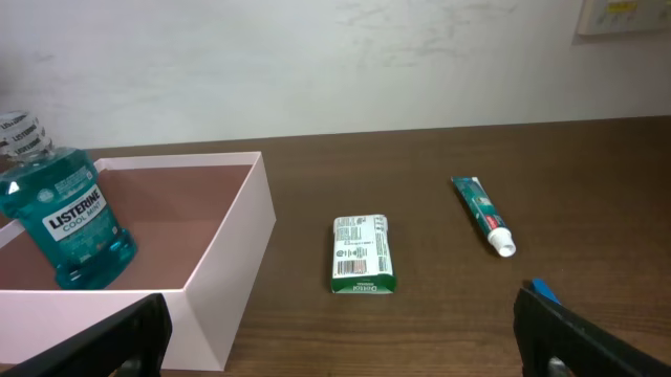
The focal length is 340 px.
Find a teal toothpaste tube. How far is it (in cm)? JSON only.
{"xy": [467, 183], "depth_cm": 42.0}
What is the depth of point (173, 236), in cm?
40.4
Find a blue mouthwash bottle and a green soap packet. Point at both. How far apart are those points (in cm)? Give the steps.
Blue mouthwash bottle: at (52, 198), depth ≈ 29.0 cm
Green soap packet: at (362, 275), depth ≈ 29.1 cm
Difference in the image plane ≈ 27.4 cm
Depth difference = 29.1 - 29.0 = 0.1 cm
Total distance = sqrt(difference in the image plane^2 + depth difference^2) = sqrt(27.4^2 + 0.1^2) = 27.4 cm
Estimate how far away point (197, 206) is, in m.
0.413
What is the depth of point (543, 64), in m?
0.536
